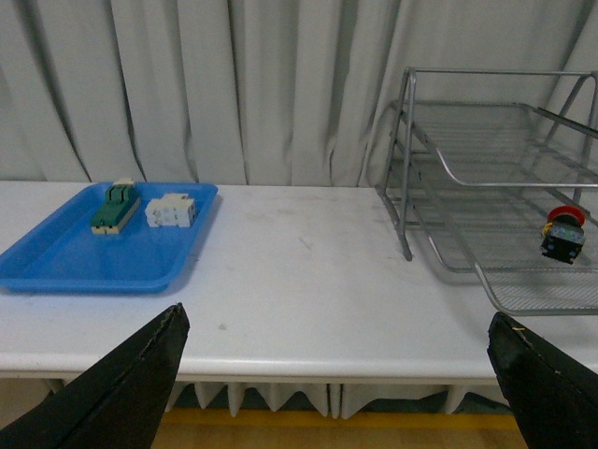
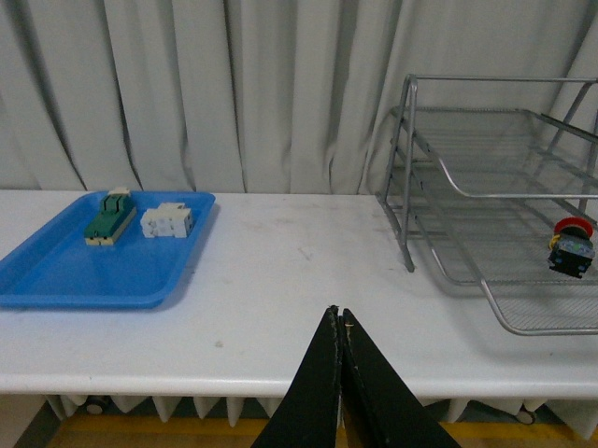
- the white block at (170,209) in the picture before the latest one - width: 3.3 in
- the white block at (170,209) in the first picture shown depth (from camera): 25.4 in
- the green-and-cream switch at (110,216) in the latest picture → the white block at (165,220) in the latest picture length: 4.1 in
